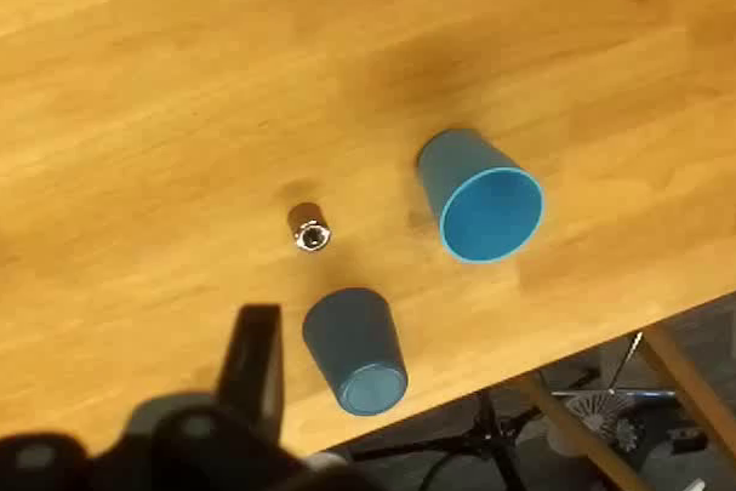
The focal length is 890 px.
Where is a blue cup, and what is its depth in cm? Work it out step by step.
Position in the image: (486, 194)
Endpoints: (461, 129), (506, 256)
Size in pixels = √((506 - 461)² + (256 - 129)²) = 135 px
True size ≈ 9.9 cm
Depth = focal length × true size / size in pixels = 890 × 9.9 / 135 = 65.3 cm
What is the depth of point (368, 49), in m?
0.608
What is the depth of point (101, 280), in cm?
65.3
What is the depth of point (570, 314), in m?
0.801
